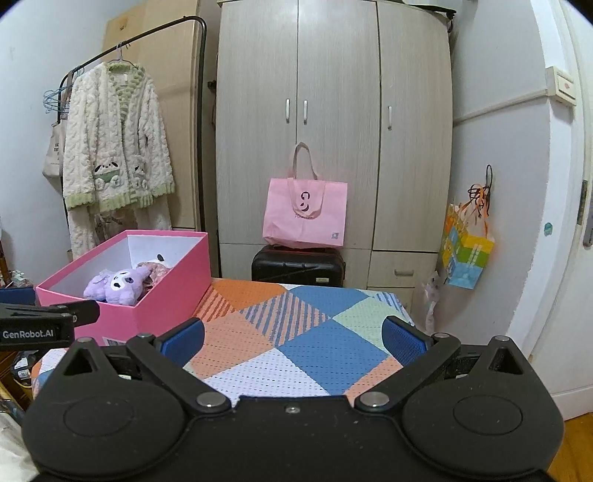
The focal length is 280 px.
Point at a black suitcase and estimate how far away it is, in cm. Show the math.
Position in the image: (318, 266)
Edge pixels: (252, 262), (345, 268)
Apparent size = √((345 − 252)² + (268 − 262)²) = 93 px
Actual size ≈ 35.8 cm
Distance = focal length × actual size ÷ apparent size = 280 × 35.8 ÷ 93 = 107.8 cm
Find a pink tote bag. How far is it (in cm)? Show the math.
Position in the image: (305, 211)
Edge pixels: (268, 192), (346, 199)
Apparent size = √((346 − 268)² + (199 − 192)²) = 78 px
Actual size ≈ 31.4 cm
Distance = focal length × actual size ÷ apparent size = 280 × 31.4 ÷ 78 = 112.7 cm
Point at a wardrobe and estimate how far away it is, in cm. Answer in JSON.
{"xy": [353, 79], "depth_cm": 96.5}
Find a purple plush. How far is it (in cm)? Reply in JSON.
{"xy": [112, 287], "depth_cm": 35.0}
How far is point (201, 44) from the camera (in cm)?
99.4
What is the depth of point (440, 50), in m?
0.856
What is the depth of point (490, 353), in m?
0.068
